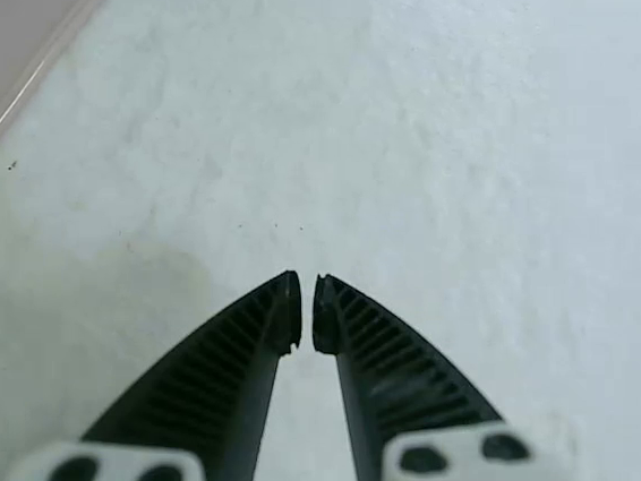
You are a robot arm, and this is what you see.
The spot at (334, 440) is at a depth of 18.2 cm.
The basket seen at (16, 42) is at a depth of 19.6 cm.
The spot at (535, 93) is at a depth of 28.6 cm.
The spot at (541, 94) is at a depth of 28.7 cm.
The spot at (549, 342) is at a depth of 22.0 cm.
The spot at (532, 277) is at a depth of 23.2 cm.
